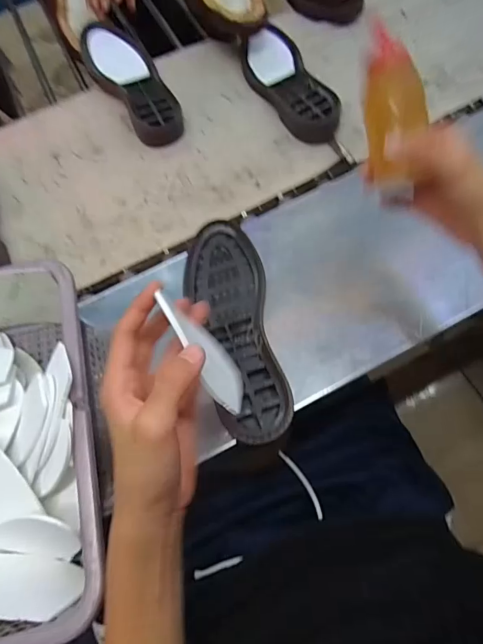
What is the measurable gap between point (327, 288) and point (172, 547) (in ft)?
1.019

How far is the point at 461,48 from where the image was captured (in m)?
0.637

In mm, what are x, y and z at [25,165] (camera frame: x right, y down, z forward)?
(-316, -230, 598)

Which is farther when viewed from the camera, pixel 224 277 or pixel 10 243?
pixel 10 243

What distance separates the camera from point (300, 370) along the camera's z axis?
0.438 metres

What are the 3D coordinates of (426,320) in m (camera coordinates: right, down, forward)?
(0.204, -0.001, 0.450)

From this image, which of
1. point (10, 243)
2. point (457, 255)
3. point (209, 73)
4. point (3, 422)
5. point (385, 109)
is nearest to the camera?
point (385, 109)

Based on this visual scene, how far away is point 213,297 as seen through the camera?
1.528ft

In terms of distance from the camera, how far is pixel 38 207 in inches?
22.56

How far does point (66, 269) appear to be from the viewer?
0.407 meters

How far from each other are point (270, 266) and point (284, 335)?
0.273 ft

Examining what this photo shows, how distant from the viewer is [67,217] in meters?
0.561

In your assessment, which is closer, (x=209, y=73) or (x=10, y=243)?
(x=10, y=243)

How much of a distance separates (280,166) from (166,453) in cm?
45.1

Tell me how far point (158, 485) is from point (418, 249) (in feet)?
1.277

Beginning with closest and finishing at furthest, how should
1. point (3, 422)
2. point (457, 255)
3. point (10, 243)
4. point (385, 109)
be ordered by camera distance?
point (385, 109)
point (3, 422)
point (457, 255)
point (10, 243)

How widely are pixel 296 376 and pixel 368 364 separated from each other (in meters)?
0.076

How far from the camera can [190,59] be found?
0.668 m

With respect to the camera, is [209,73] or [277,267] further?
[209,73]

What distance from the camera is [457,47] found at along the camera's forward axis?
0.638m

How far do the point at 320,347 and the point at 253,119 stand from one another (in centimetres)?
37.0

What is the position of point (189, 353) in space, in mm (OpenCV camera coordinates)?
(-32, 20, 255)

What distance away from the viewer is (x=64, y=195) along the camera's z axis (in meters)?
0.578
